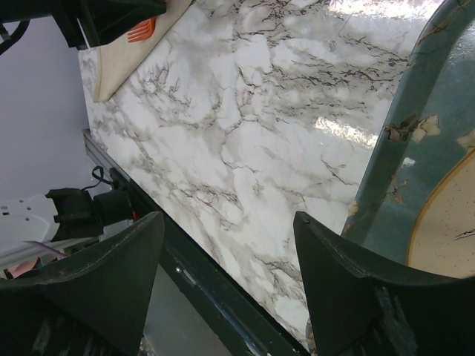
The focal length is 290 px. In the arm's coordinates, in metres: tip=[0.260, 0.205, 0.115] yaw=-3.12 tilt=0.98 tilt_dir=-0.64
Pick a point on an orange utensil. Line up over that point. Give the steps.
Orange utensil: pixel (142, 31)
Where the gripper would land: (337, 175)
Error right in the picture ≈ -0.264 m
Error up in the picture ≈ 0.124 m
Picture right, in the arm's axes = (cos(yaw), sin(yaw)) = (cos(-3.12), sin(-3.12)) = (-1.000, -0.022)
Picture up, in the arm's axes = (-sin(yaw), cos(yaw)) = (0.022, -1.000)
Move = error right * picture right + error up * picture up = -0.264 * (-1.000, -0.022) + 0.124 * (0.022, -1.000) = (0.267, -0.118) m
New position = tip + move = (0.260, 0.205) + (0.267, -0.118) = (0.527, 0.087) m
Length of the move = sqrt(0.267^2 + (-0.118)^2) = 0.292 m
Lined up before moving (within 0.02 m)? 0.292 >= 0.02, so no
